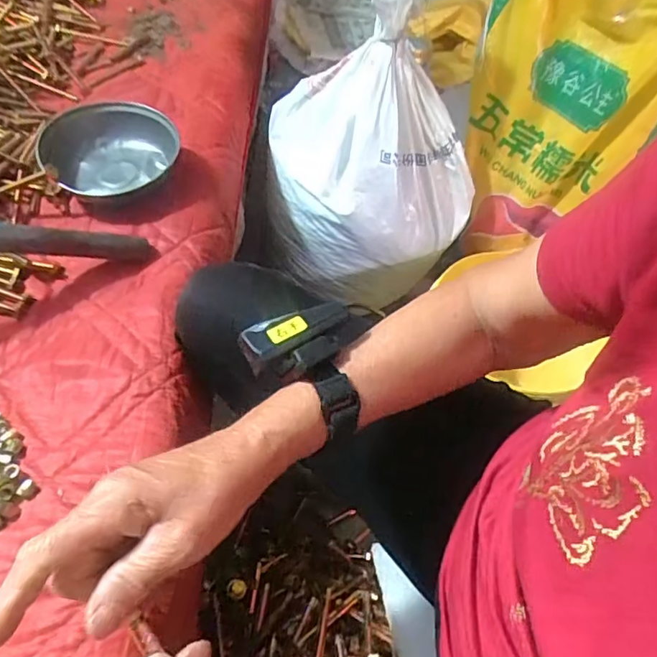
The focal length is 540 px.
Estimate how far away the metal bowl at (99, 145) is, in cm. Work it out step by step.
Opposite edges: (35, 151), (180, 151)
True span: about 16.4 cm
Span in pixels = 180 - 35 = 145 px
Depth = focal length * true span / span in pixels = 540 * 16.4 / 145 = 61.1 cm
